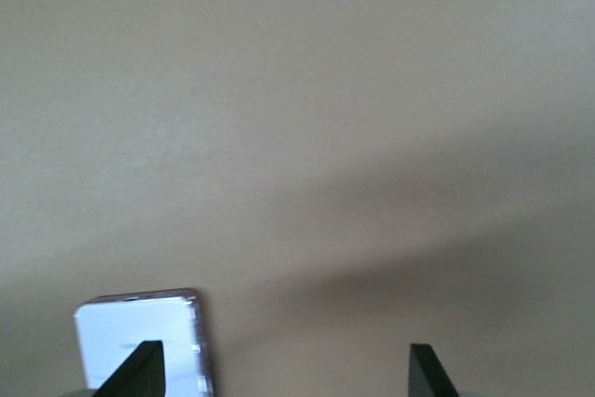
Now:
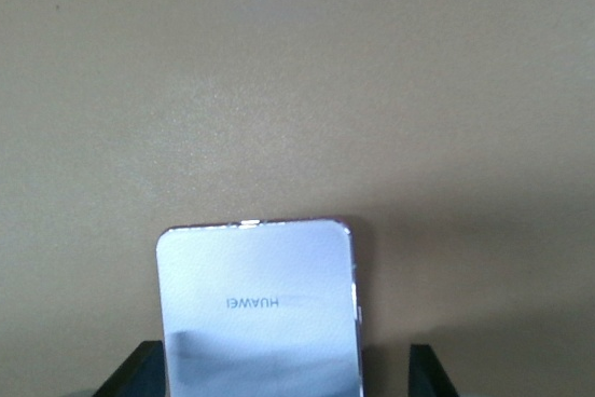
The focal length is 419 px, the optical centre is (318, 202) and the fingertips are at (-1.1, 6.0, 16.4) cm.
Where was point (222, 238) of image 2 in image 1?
[115, 309]
